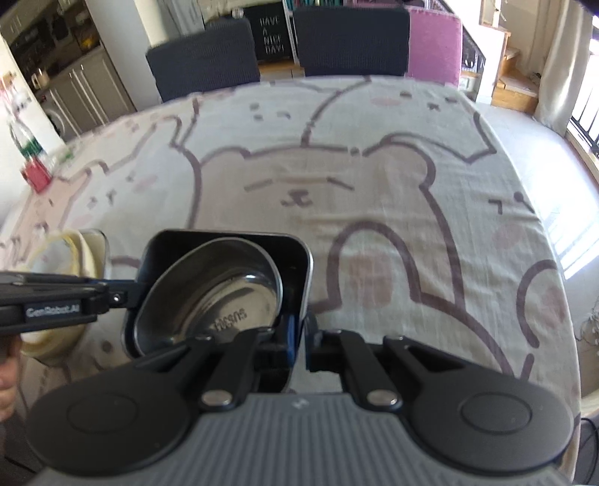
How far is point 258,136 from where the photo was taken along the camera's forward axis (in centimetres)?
39.8

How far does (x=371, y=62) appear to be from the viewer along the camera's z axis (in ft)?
2.516

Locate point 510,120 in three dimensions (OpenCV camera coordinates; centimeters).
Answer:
(167.6, -106.1, 153.4)

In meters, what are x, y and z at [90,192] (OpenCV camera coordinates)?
(-0.396, -0.117, 0.411)

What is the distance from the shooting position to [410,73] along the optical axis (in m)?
1.398

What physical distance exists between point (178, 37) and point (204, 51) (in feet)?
0.372

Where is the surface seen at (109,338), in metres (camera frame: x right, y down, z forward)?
(-0.220, 0.098, 0.258)

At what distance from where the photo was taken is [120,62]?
1.509 meters

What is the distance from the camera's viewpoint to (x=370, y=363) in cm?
7.2

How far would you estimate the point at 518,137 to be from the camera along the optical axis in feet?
4.680

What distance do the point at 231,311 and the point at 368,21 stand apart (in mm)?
935

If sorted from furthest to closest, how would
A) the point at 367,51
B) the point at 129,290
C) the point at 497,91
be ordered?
the point at 497,91
the point at 367,51
the point at 129,290

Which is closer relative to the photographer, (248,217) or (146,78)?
(248,217)

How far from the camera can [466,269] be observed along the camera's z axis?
9.61 inches

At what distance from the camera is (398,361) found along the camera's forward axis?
74 millimetres

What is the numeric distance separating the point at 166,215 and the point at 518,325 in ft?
1.420

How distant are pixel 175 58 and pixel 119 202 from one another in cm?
69.9

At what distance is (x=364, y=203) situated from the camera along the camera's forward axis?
0.992 ft

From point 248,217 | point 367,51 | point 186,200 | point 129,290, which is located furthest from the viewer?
point 367,51

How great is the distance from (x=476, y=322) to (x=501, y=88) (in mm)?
2375

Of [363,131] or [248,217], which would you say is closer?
[248,217]

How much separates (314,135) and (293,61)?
1820 mm

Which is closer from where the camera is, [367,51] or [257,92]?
[257,92]
